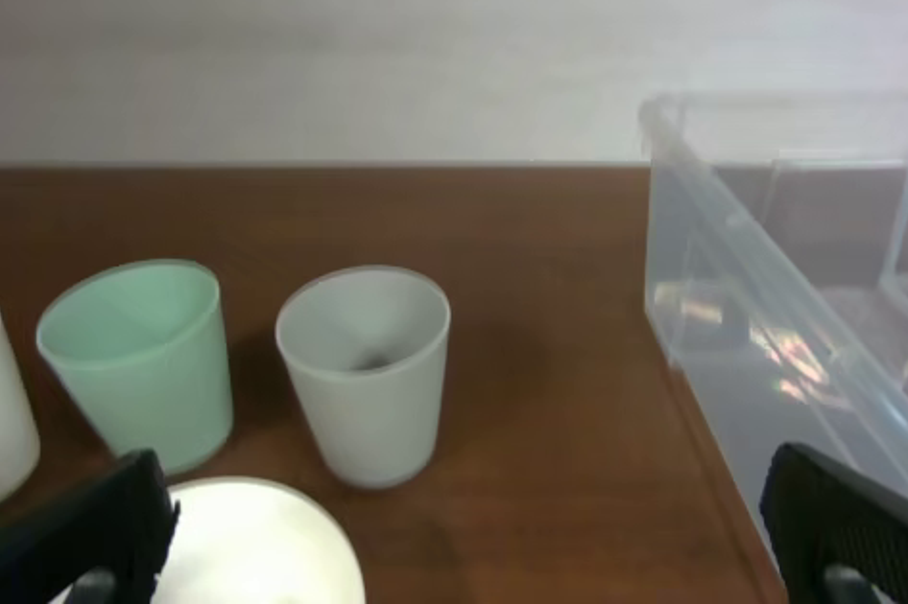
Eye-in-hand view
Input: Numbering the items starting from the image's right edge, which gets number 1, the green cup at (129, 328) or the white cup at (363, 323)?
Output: the white cup
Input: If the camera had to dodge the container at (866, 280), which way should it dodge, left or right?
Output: left
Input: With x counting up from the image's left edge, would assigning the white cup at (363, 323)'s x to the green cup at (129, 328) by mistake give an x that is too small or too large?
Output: too large
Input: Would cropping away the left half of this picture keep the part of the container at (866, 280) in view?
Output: yes
